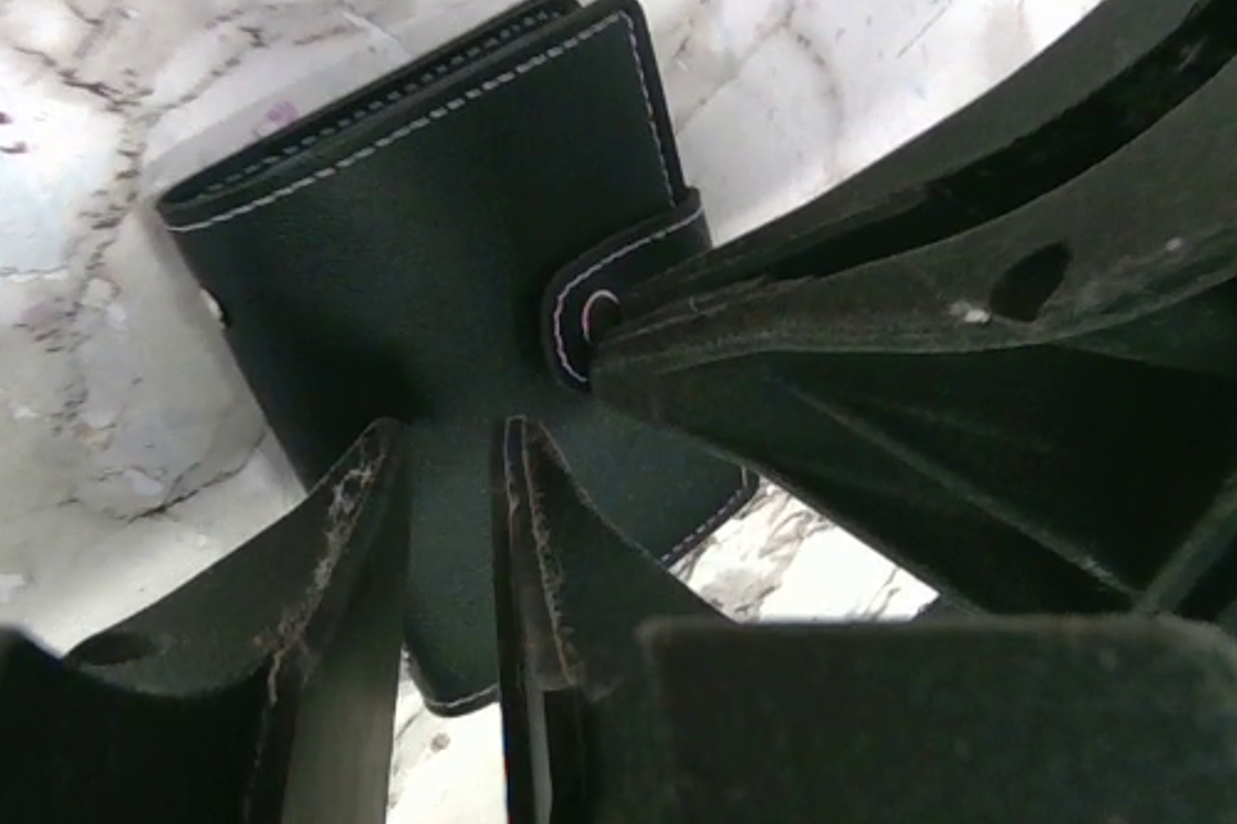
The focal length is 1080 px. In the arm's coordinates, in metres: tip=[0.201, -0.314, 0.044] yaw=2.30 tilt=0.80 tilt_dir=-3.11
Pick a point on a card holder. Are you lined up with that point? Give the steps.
Card holder: at (424, 238)
Where the gripper would land, going straight down: (401, 406)
Offset right in the image ≈ 0.004 m
Offset up in the image ≈ 0.026 m
Image right, in the arm's axes = (cos(yaw), sin(yaw)) = (cos(2.30), sin(2.30)) = (-0.666, 0.746)
Image up, in the arm's axes = (-sin(yaw), cos(yaw)) = (-0.746, -0.666)
Move = offset right × image right + offset up × image up = 0.004 × (-0.666, 0.746) + 0.026 × (-0.746, -0.666) = (-0.022, -0.014) m
New position = tip + move = (0.201, -0.314) + (-0.022, -0.014) = (0.179, -0.328) m
Distance to move = √((-0.022)² + (-0.014)²) = 0.026 m
Lined up (within 0.02 m)? 0.026 ≥ 0.02, so no
